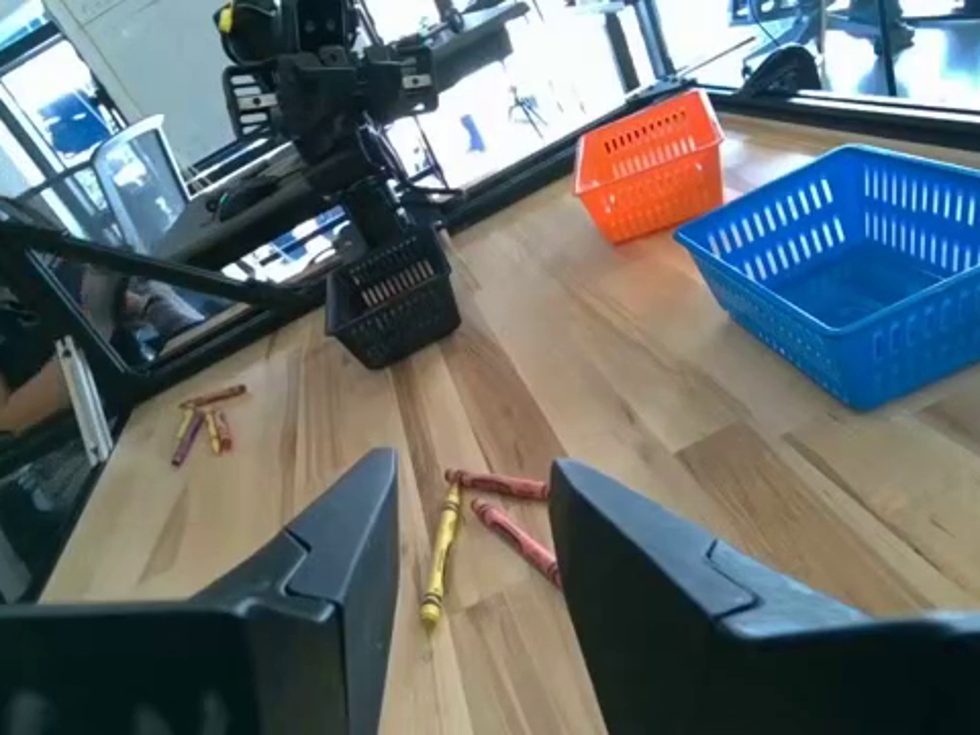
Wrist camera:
Centering the tool tip on the orange basket at (635, 174) calls for a sideways translation of six inches right.
Lining my fingers up with the red crayon at (501, 523) takes a sideways move of one inch right.
From the fingertips, the distance to the blue basket at (887, 262) comes to fourteen inches.
The gap between the jaw tips and the yellow crayon at (431, 601) is about nine inches.
The approach-axis offset between the TCP and the orange basket at (635, 174) is sixteen inches.
The gripper's remaining advance to be level with the red crayon at (501, 523) is eight inches.
